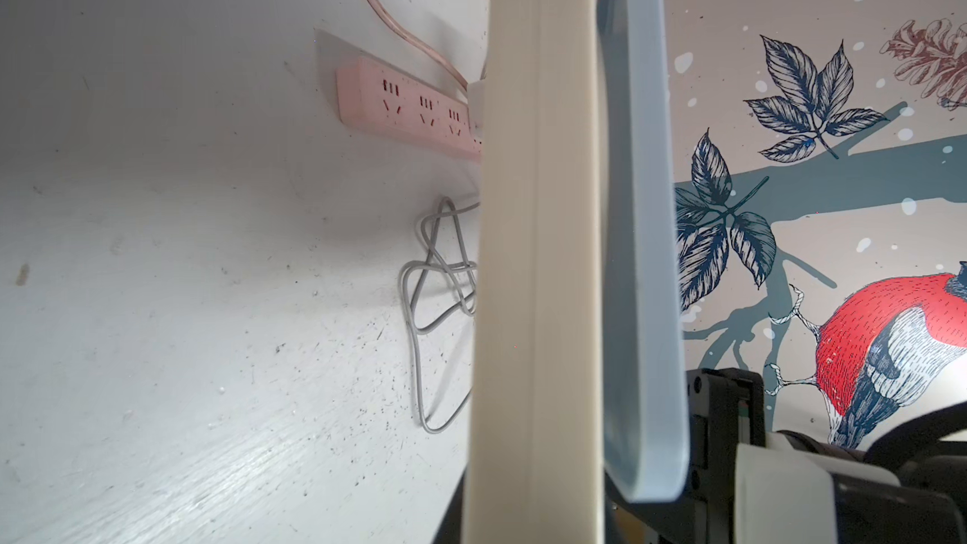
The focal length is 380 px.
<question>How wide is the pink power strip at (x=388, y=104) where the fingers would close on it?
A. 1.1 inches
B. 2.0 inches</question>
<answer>B</answer>
